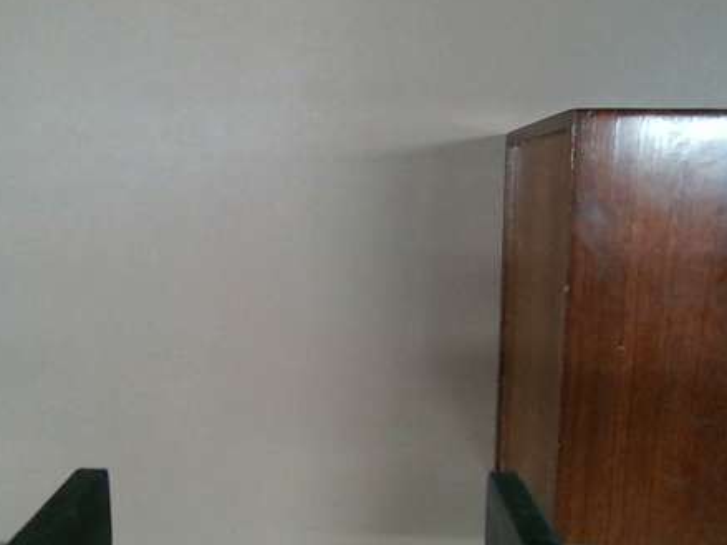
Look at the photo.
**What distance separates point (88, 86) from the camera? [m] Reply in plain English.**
I'd say 0.612 metres.

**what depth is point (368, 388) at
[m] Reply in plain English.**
Roughly 0.646 metres from the viewpoint.

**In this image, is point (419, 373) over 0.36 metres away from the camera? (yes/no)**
yes

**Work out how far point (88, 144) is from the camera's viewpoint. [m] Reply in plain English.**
Somewhere near 0.620 metres.

